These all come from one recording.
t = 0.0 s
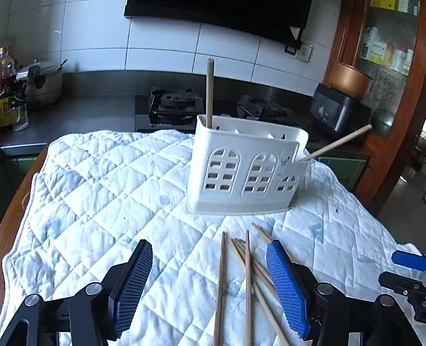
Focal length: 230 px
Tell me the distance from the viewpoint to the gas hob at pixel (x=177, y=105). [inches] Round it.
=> 31 inches.
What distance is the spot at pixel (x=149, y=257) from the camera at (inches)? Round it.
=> 4 inches.
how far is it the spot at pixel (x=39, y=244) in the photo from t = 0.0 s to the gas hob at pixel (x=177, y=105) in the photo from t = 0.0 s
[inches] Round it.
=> 26 inches.
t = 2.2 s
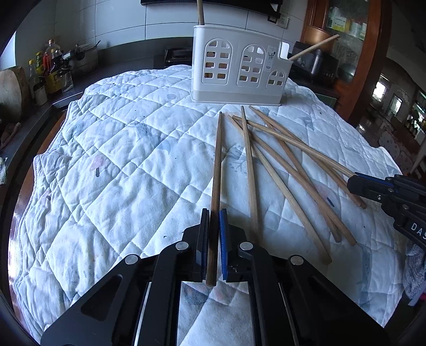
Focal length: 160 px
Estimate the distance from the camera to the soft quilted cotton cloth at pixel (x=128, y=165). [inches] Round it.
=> 6 inches.
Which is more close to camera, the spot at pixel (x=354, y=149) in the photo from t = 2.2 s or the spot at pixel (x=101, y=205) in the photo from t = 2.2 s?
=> The spot at pixel (x=101, y=205) in the photo from t = 2.2 s.
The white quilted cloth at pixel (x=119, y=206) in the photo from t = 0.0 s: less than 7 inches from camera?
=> Nope.
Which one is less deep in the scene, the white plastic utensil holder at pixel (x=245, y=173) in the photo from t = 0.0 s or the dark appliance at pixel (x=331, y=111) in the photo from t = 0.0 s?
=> The white plastic utensil holder.
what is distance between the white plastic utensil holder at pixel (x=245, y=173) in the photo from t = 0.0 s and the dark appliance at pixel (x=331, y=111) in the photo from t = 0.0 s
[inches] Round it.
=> 34 inches.
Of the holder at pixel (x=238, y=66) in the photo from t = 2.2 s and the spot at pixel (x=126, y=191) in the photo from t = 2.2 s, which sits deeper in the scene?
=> The holder at pixel (x=238, y=66) in the photo from t = 2.2 s.
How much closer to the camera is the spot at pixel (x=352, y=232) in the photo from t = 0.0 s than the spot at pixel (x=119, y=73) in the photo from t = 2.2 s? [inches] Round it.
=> 5 inches.
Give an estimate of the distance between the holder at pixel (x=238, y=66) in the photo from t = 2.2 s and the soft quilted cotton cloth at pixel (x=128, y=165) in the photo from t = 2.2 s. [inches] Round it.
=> 9 inches.
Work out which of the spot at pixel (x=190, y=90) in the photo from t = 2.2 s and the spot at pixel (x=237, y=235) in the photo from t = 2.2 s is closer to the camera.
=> The spot at pixel (x=237, y=235) in the photo from t = 2.2 s.
